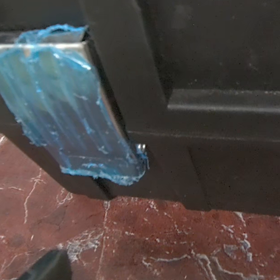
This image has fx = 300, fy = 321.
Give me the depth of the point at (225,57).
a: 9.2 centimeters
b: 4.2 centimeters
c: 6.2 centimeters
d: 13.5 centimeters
a
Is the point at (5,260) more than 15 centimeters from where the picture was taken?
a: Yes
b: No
a
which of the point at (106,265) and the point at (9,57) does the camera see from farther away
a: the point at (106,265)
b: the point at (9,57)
a
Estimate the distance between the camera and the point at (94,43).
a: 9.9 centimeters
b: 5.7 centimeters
a
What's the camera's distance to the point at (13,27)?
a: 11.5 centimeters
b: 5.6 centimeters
a
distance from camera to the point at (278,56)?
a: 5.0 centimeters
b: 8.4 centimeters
b
